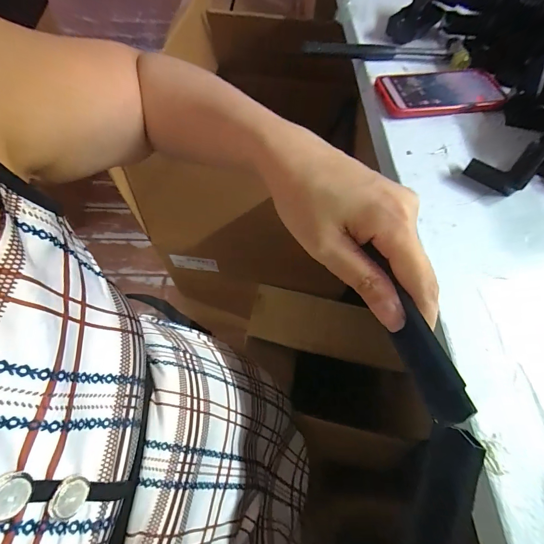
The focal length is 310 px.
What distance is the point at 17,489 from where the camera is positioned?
0.519 feet

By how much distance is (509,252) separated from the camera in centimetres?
30.6

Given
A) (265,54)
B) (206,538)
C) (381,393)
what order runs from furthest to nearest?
(265,54) > (381,393) > (206,538)

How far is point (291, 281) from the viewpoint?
2.279 ft

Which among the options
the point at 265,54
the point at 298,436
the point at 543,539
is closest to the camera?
the point at 543,539

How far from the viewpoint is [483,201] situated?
0.337 meters

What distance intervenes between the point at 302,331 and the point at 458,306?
16.21 inches

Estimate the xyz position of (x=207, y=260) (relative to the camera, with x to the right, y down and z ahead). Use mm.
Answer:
(-137, -24, 653)

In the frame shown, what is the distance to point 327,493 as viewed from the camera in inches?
20.97

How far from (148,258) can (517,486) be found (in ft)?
3.870

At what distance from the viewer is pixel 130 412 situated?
0.749 ft

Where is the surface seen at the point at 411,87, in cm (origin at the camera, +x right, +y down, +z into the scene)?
(18.2, -24.2, 40.5)

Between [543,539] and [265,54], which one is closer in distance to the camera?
[543,539]

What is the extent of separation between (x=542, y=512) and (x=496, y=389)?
77 mm

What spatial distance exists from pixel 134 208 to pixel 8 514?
462mm

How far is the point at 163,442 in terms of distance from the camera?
28.2cm

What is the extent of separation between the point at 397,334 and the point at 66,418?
0.642ft

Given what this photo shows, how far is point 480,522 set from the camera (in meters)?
0.209

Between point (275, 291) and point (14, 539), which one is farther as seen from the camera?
point (275, 291)

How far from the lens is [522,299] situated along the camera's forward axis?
0.279 meters

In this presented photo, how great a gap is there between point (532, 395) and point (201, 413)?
11.46 inches

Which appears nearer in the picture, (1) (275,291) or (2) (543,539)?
(2) (543,539)

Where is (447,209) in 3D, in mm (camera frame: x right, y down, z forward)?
(185, -66, 328)
